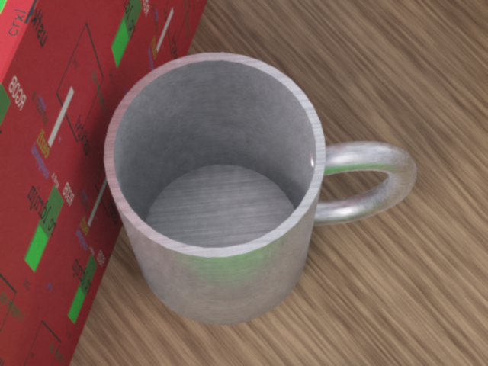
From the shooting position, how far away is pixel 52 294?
0.330 m

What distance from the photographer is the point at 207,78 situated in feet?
1.100

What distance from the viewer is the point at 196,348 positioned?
38.8cm

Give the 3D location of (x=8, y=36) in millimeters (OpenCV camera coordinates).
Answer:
(-57, -36, 236)

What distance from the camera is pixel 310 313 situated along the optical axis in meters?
0.393

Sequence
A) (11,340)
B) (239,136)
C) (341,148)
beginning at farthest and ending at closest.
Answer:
(239,136) > (341,148) > (11,340)

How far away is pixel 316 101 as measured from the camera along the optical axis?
0.426 meters

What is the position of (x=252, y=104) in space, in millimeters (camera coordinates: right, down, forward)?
(3, -28, 350)

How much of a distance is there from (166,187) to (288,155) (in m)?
0.065

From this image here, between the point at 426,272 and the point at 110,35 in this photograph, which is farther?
the point at 426,272

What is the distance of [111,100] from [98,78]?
0.023 metres

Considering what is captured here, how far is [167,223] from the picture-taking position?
402 millimetres

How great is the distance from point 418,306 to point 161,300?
104mm

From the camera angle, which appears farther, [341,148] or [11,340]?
[341,148]

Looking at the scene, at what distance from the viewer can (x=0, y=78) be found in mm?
233

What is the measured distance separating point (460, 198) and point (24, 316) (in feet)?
0.639

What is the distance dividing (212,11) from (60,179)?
6.52 inches

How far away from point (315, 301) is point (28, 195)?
0.509 feet

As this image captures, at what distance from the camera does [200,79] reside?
33.6cm

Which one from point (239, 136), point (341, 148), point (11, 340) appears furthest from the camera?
point (239, 136)

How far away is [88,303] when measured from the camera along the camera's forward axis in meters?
0.387

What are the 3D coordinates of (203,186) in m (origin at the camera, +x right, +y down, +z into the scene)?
(-0.017, 0.001, 0.408)
